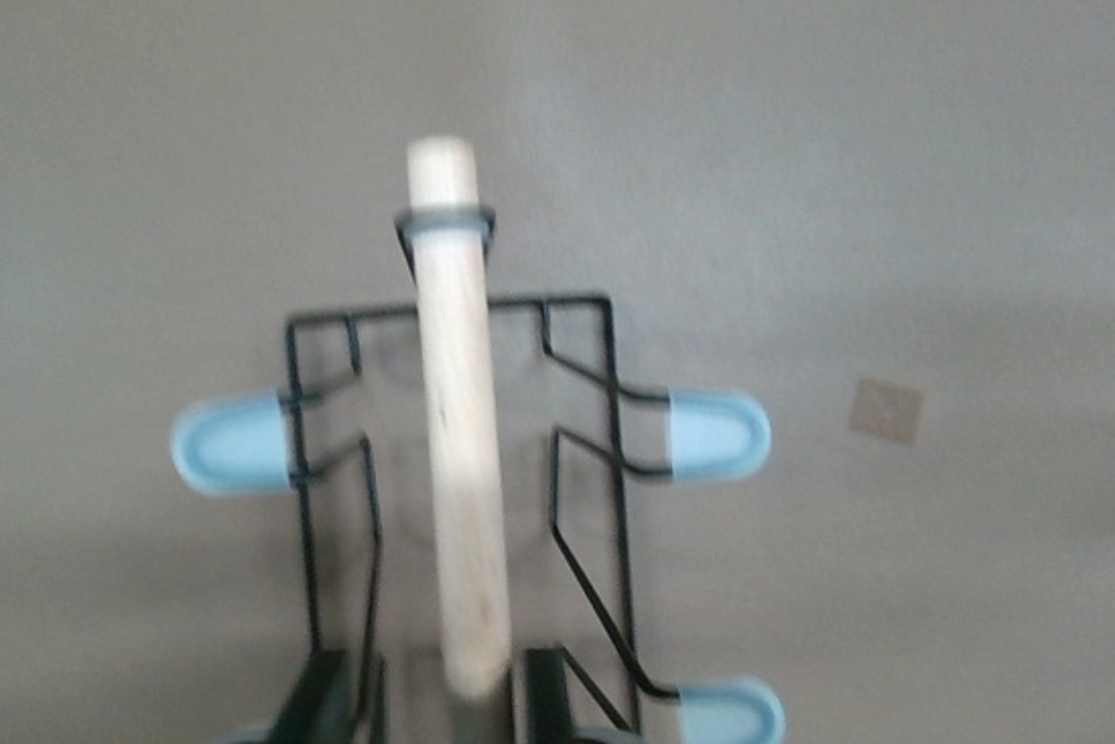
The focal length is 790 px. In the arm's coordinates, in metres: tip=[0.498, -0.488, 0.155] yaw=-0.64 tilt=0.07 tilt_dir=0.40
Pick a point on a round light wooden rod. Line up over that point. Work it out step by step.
Round light wooden rod: at (449, 289)
Where the gripper would land: (436, 692)
Offset right in the image ≈ 0.005 m
Offset up in the image ≈ 0.084 m
Image right, in the arm's axes = (cos(yaw), sin(yaw)) = (cos(-0.64), sin(-0.64)) = (0.802, -0.597)
Image up, in the arm's axes = (-sin(yaw), cos(yaw)) = (0.597, 0.802)
Move = offset right × image right + offset up × image up = 0.005 × (0.802, -0.597) + 0.084 × (0.597, 0.802) = (0.054, 0.064) m
New position = tip + move = (0.498, -0.488) + (0.054, 0.064) = (0.552, -0.424) m
Distance to move = √(0.054² + 0.064²) = 0.084 m
Already lined up (within 0.02 m)? 0.084 ≥ 0.02, so no
